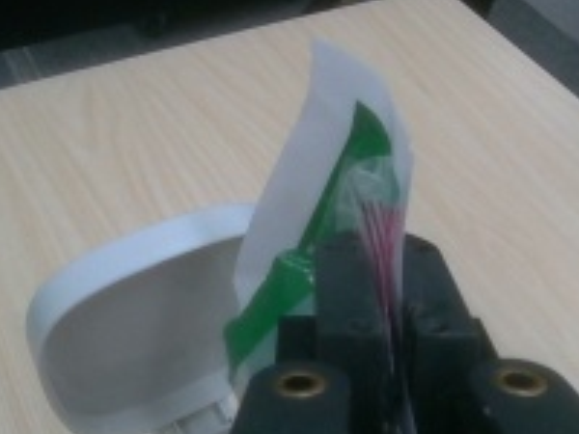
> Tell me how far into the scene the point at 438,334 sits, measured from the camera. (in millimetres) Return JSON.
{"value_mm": 77}
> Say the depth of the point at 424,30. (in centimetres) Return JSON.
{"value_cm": 53.5}
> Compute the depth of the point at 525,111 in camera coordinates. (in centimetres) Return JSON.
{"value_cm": 47.9}
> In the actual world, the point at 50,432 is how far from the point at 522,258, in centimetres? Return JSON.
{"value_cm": 28.1}
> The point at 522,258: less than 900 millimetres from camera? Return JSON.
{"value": true}
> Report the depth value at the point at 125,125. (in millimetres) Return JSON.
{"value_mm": 430}
